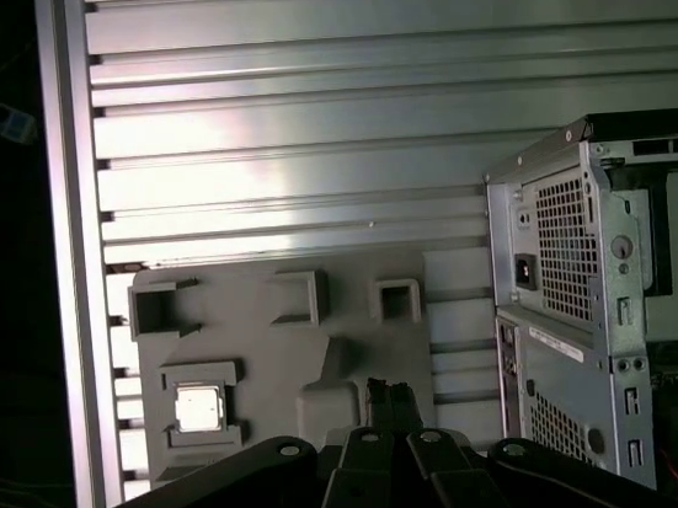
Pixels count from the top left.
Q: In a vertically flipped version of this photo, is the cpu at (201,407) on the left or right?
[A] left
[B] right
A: [A]
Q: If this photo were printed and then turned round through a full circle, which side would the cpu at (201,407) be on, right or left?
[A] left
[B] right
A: [A]
